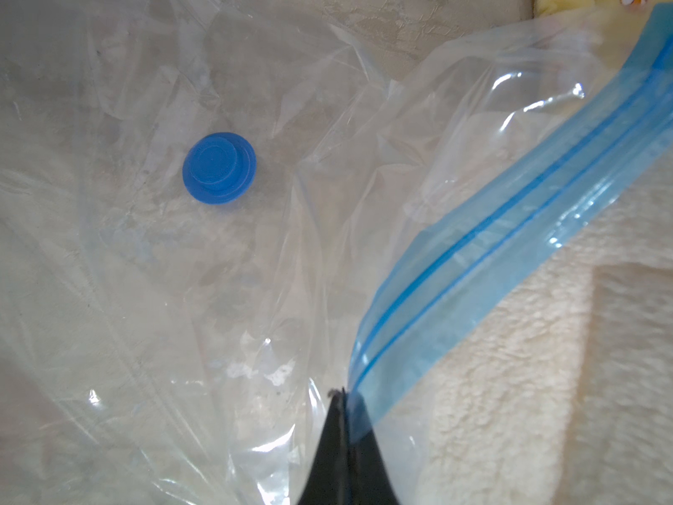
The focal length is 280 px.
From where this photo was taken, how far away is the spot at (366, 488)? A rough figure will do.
approximately 61 mm

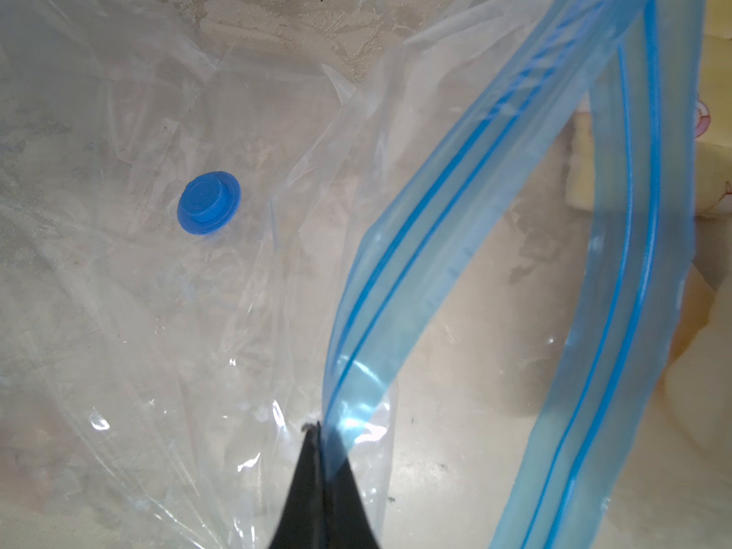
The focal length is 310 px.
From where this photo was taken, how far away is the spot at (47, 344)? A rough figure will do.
approximately 207 mm

